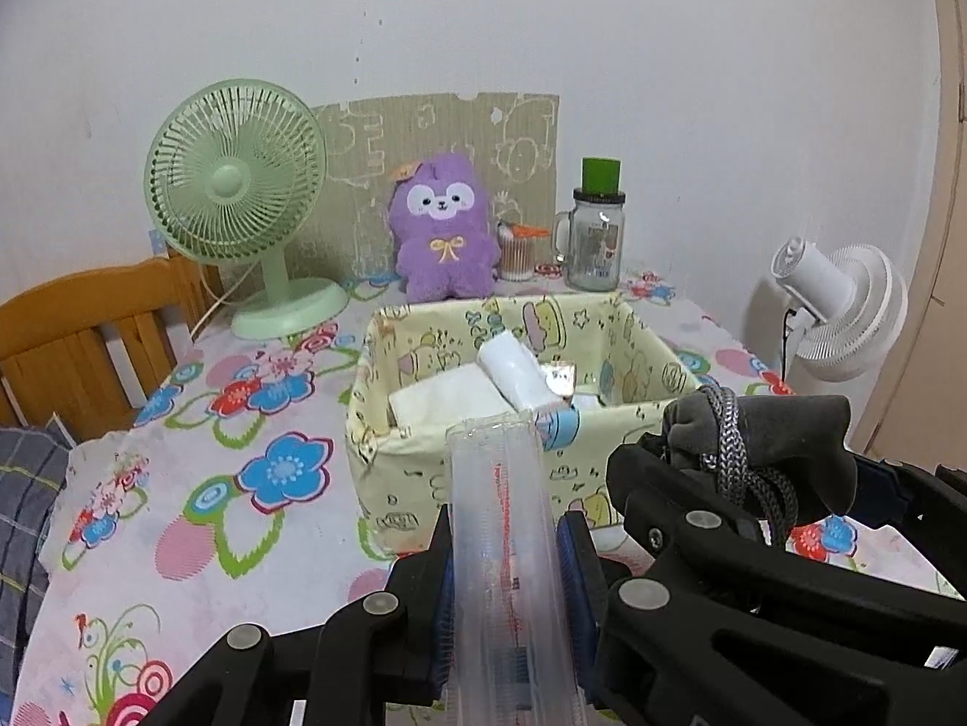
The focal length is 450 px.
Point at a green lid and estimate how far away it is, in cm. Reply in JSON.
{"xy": [599, 171], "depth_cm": 52.6}
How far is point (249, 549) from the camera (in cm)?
25.9
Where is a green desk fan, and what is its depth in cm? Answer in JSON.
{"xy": [236, 162], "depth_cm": 35.1}
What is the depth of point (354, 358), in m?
0.463
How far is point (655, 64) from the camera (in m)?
0.552
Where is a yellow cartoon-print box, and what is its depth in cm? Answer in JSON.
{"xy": [595, 331], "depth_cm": 35.9}
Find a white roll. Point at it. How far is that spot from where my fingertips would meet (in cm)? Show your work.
Where the fingertips would meet: pixel (507, 520), depth ≈ 13.1 cm
White roll: pixel (513, 368), depth ≈ 28.1 cm
Ahead = object depth − fingertip depth = 28.1 − 13.1 = 15.0 cm
Right of the fingertips ≈ 0.4 cm
Down from the fingertips ≈ -5.6 cm
Straight-line distance = √(ahead² + right² + down²) = √(15.0² + 0.4² + (-5.6)²) = 16.0 cm
